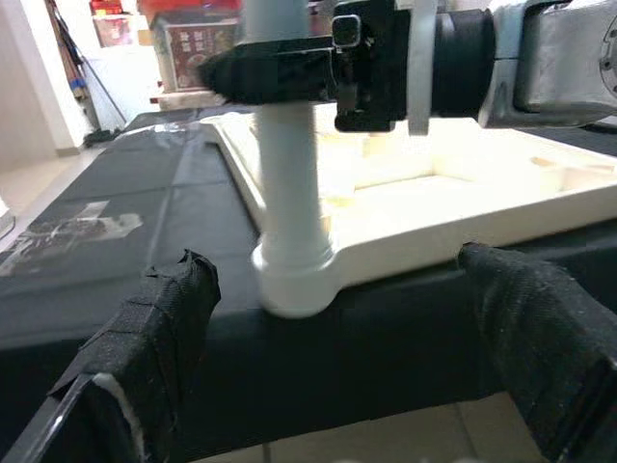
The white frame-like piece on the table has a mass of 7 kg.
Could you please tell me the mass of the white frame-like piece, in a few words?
7 kg
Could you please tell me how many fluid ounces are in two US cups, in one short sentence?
Two US cups contain 16 US fluid ounces.
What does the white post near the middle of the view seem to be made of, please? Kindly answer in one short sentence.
It seems to be made of plastic.
Tell me how far into the scene point (x=320, y=343) sits, measured from the camera. Roughly is fine. Spell it out.
twenty-seven centimetres
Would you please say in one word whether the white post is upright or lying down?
Upright
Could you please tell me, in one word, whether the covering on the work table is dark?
Yes
Along the viewing direction, how far away is the spot near (x=288, y=281)? Roughly is fine. Spell it out.
twenty-five centimetres
